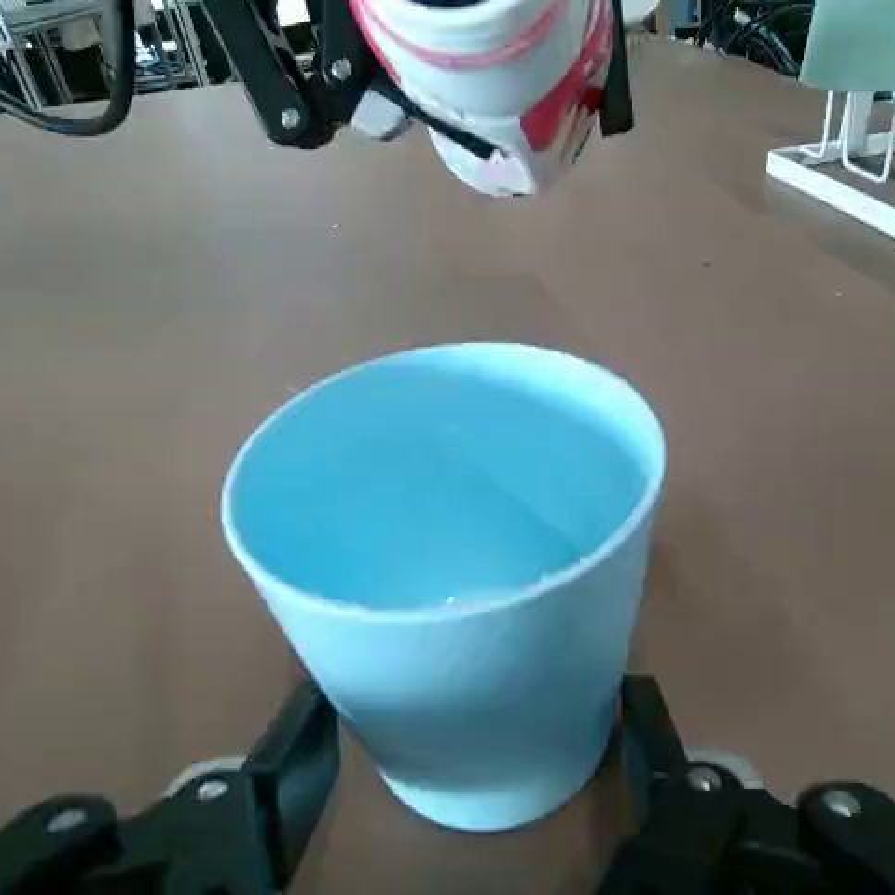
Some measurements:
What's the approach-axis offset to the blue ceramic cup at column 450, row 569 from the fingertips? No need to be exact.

Around 3 cm forward.

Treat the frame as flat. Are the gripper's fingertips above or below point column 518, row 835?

The gripper's fingertips appear above point column 518, row 835 in the frame.

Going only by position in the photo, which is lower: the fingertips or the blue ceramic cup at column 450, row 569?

The fingertips are lower in the photo.

